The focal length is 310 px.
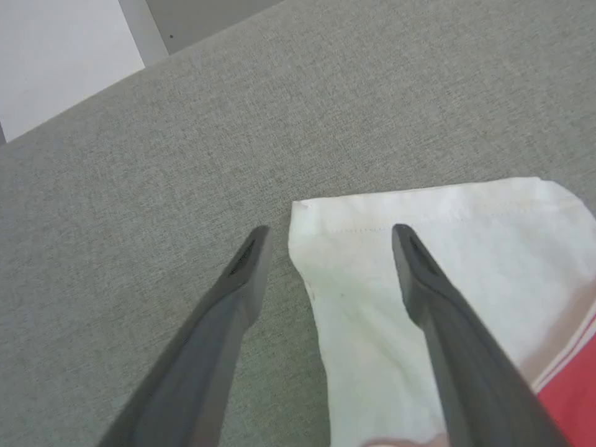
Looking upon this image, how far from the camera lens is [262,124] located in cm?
15.5

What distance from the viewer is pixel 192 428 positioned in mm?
55

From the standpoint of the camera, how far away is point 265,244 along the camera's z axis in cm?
9.9

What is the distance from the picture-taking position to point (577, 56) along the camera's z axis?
138 mm

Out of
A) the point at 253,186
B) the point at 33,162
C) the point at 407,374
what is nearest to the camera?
the point at 407,374

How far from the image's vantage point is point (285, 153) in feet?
0.496

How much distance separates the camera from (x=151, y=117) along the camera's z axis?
0.166 m

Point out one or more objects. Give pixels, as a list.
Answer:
- white panel (55, 55)

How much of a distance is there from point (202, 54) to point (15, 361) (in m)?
0.188

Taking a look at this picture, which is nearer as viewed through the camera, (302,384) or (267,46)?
(302,384)

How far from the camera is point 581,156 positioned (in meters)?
0.132

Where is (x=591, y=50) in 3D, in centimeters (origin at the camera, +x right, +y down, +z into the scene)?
(15.5, -9.1, 13.8)

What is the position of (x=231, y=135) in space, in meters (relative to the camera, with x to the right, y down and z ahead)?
(-0.034, -0.045, 0.156)

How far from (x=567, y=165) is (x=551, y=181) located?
0.012m

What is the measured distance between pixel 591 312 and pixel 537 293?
2.7 cm

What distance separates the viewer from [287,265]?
0.472 feet

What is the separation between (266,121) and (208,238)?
0.215 ft

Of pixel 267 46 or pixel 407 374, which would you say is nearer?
pixel 407 374
